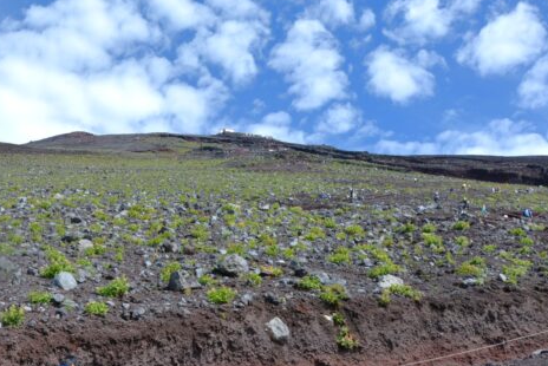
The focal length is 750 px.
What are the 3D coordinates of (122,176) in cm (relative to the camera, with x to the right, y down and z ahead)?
(-900, -36, 4366)

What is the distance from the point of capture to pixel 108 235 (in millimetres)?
20820

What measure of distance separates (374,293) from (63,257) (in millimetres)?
7518

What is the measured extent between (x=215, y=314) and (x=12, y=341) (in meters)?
4.26

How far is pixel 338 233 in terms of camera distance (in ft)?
78.1

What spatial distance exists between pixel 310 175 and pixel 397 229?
3015cm

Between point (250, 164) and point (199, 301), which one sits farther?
point (250, 164)

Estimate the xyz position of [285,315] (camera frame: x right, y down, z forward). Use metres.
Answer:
(0.20, 2.86, 16.61)

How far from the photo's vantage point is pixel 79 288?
647 inches

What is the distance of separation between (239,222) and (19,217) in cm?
688

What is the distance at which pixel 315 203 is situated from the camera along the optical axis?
30956mm

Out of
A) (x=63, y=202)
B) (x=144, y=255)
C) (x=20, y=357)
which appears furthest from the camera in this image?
(x=63, y=202)

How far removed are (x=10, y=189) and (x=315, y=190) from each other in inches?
572

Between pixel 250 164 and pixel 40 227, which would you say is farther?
pixel 250 164

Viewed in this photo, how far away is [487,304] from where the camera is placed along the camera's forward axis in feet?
62.2

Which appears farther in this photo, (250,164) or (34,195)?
(250,164)

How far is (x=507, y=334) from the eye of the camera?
1832 cm

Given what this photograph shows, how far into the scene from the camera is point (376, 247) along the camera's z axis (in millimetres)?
22313

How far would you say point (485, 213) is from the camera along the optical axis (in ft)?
94.9

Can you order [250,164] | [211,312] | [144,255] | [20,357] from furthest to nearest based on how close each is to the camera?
[250,164], [144,255], [211,312], [20,357]

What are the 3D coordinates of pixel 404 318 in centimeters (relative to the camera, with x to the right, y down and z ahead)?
(290, 305, 1778)

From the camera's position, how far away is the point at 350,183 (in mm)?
44981

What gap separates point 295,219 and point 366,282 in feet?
24.1
